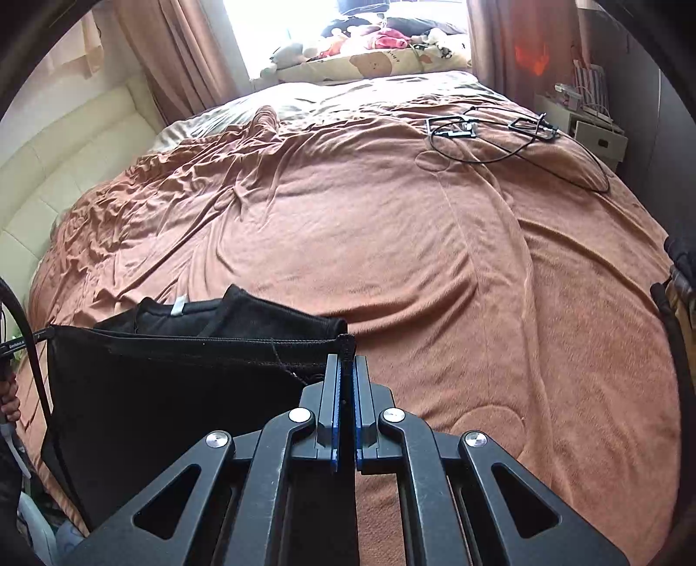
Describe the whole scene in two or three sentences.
The view shows a bedroom with a large bed under a wrinkled pinkish-brown cover, with a black garment held up at the near left by the gripper. Black cables lie on the far right part of the bed, near a small pale cabinet. Behind the bed is a bright window with curtains and a pile of soft, colourful things on the ledge.
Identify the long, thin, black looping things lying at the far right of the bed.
They are cables.
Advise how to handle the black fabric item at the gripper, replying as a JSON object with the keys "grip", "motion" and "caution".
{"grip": "pinch the fabric firmly near its edge", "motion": "move slowly and keep the cloth smooth as it is laid flat or folded", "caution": "avoid pulling hard on the seams or catching the loose thread"}
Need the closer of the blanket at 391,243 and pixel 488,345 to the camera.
pixel 488,345
